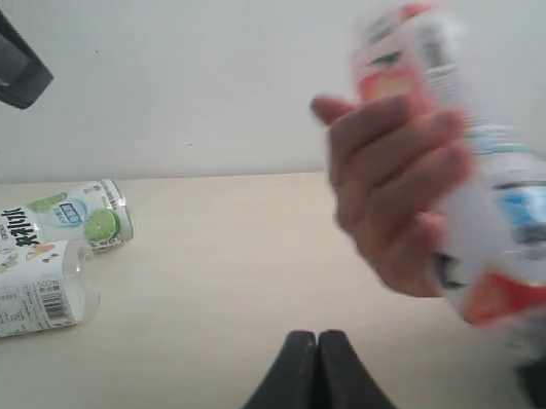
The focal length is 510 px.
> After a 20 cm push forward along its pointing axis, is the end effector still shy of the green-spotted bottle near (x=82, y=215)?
yes
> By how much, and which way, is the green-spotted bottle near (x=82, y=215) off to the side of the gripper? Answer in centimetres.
The off-center distance of the green-spotted bottle near (x=82, y=215) from the gripper centerline is 20.7 cm left.
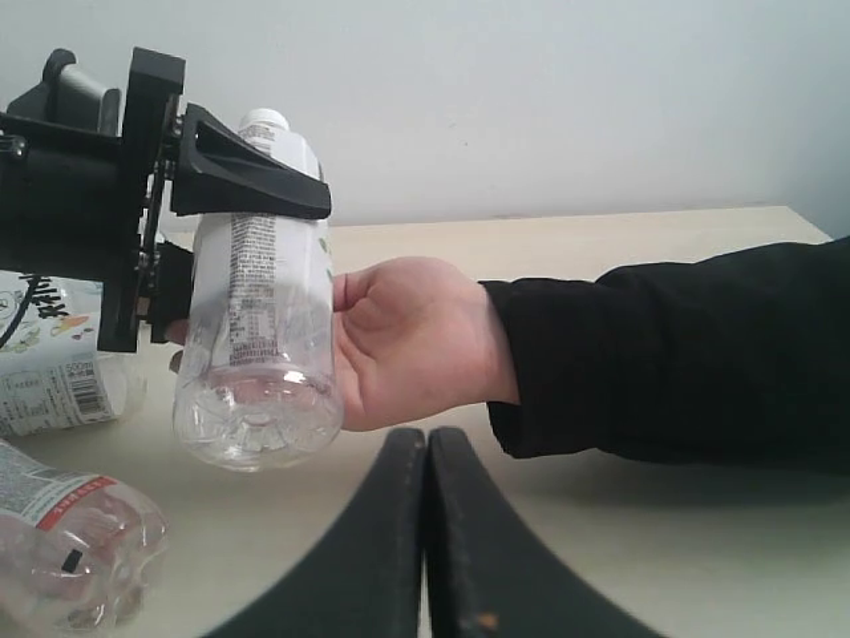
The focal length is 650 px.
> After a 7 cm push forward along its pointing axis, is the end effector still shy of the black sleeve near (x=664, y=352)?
yes
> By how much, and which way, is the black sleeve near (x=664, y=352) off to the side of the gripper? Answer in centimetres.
The off-center distance of the black sleeve near (x=664, y=352) from the gripper centerline is 10.8 cm right.
